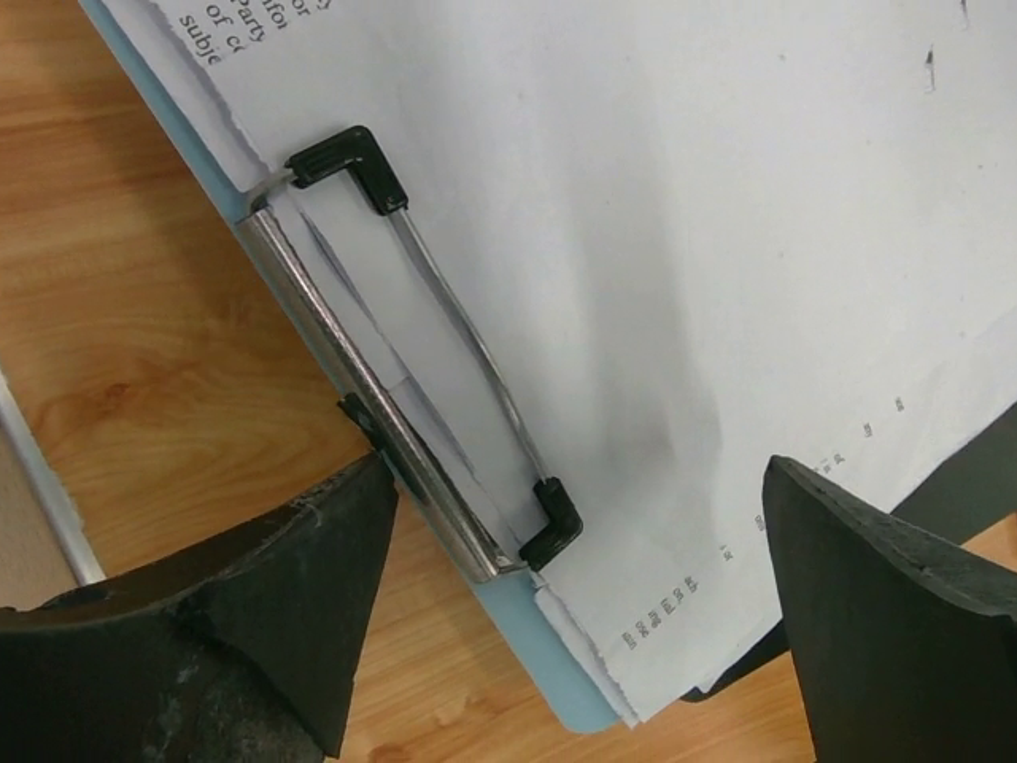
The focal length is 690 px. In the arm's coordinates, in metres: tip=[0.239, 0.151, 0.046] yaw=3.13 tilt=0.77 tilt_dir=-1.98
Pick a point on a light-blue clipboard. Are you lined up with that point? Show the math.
Light-blue clipboard: pixel (585, 714)
Spot straight below the gripper: (564, 455)
Error right in the picture ≈ 0.006 m
Error up in the picture ≈ -0.071 m
Picture right, in the arm's axes = (cos(yaw), sin(yaw)) = (cos(3.13), sin(3.13)) = (-1.000, 0.012)
Picture up, in the arm's axes = (-sin(yaw), cos(yaw)) = (-0.012, -1.000)
Move = error right × picture right + error up × picture up = 0.006 × (-1.000, 0.012) + (-0.071) × (-0.012, -1.000) = (-0.005, 0.071) m
Target = tip + move = (0.239, 0.151) + (-0.005, 0.071) = (0.234, 0.222) m
Length of the move = √((-0.005)² + 0.071²) = 0.071 m
Lined up (within 0.02 m)? 0.071 ≥ 0.02, so no
